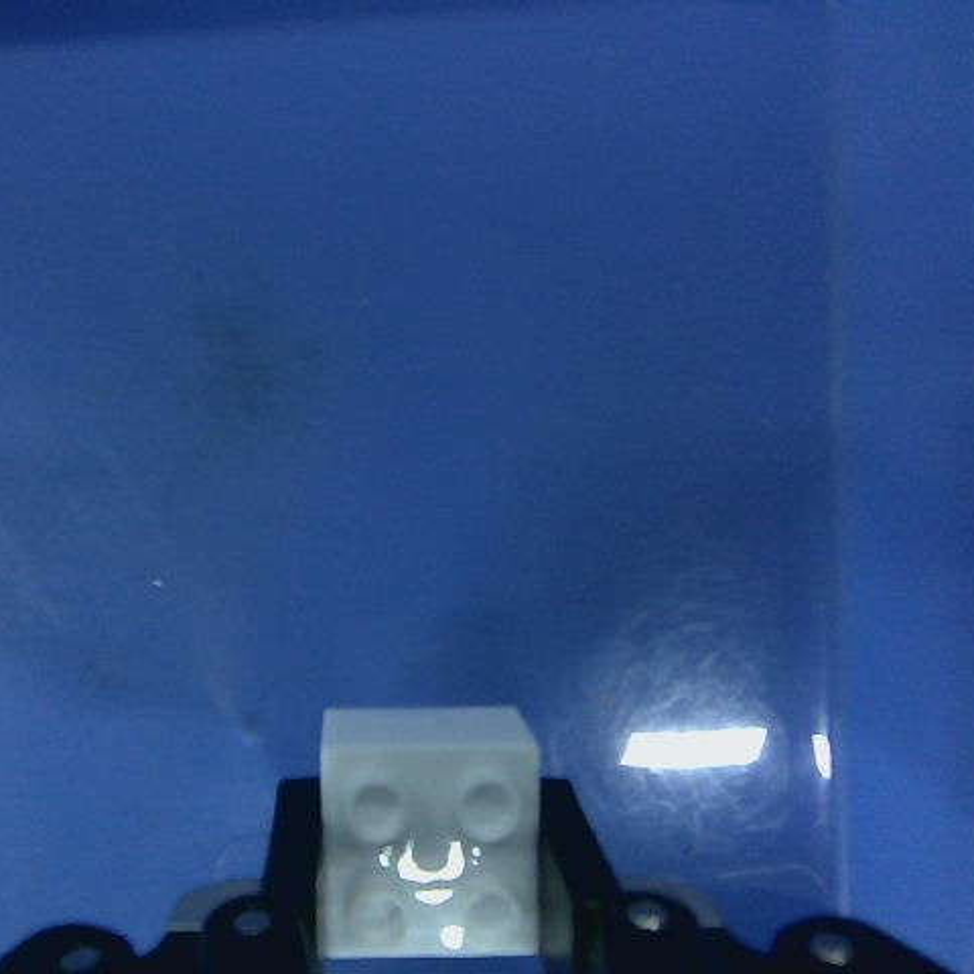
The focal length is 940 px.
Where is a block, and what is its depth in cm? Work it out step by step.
Location: (429, 792)
Edges: (323, 832), (536, 832)
Size in the image = 536 - 323 = 213 px
Physical size ≈ 3.1 cm
Depth = focal length · physical size / size in the image = 940 · 3.1 / 213 = 13.7 cm
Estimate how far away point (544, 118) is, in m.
0.161
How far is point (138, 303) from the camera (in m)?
0.166
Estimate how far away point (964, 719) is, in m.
0.153
